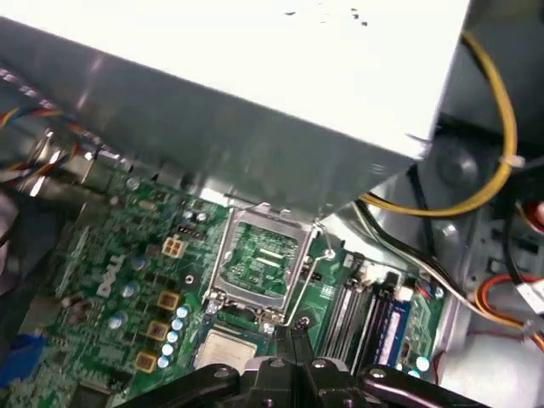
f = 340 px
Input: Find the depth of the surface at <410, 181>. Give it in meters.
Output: 0.233 m
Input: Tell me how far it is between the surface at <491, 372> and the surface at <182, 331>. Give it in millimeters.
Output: 200 mm
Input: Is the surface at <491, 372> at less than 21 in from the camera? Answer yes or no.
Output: Yes
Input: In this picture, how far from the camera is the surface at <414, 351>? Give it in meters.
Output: 0.205 m
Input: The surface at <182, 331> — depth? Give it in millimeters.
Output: 201 mm
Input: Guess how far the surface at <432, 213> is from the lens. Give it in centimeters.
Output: 17.7 cm
